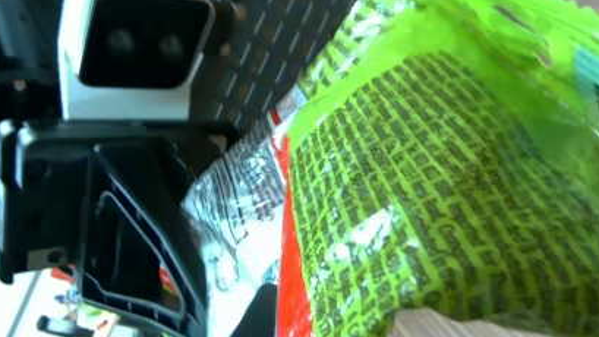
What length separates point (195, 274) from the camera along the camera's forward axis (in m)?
0.143

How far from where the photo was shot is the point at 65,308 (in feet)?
7.781

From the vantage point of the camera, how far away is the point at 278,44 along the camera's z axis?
1.664ft

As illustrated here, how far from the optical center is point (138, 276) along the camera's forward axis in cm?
17.6

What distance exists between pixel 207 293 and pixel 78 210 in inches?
2.90

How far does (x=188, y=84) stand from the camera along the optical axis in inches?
7.51

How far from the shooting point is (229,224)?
138 millimetres

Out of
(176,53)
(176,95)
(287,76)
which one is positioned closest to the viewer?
(176,53)

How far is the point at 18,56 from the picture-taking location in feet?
0.757

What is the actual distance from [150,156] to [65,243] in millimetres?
51

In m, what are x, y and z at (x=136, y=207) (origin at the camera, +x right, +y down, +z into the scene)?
(-0.053, 0.012, 0.156)

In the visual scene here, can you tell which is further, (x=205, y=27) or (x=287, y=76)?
(x=287, y=76)

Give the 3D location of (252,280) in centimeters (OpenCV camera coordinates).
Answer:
(-1.2, 2.8, 12.1)

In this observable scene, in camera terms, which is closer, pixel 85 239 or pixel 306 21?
pixel 85 239

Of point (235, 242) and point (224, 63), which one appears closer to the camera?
point (235, 242)

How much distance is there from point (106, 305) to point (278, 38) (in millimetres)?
383

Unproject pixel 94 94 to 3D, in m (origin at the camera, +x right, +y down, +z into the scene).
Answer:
(-0.078, -0.028, 0.180)

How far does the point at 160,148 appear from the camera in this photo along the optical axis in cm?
18.4

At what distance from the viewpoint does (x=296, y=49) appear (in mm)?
518

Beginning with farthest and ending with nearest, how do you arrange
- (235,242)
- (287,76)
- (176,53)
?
(287,76) > (176,53) > (235,242)

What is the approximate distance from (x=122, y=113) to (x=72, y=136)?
0.086 feet

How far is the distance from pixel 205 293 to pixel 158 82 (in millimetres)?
84

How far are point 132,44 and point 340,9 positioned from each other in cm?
40.7
